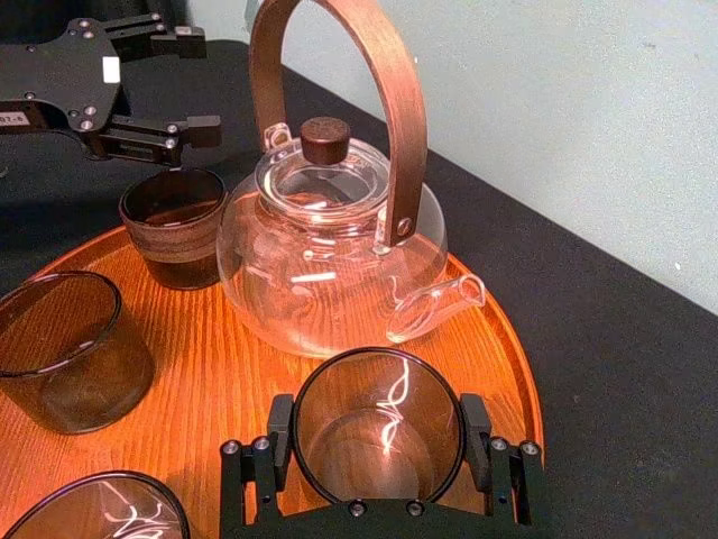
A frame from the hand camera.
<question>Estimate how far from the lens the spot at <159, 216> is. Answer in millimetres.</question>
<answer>316mm</answer>
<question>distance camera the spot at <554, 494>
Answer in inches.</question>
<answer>9in</answer>
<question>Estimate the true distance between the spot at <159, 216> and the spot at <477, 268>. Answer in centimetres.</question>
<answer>24cm</answer>
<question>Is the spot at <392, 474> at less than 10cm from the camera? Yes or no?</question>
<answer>no</answer>
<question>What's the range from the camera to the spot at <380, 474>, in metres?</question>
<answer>0.19m</answer>
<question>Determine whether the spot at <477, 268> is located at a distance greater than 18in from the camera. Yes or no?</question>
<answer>no</answer>
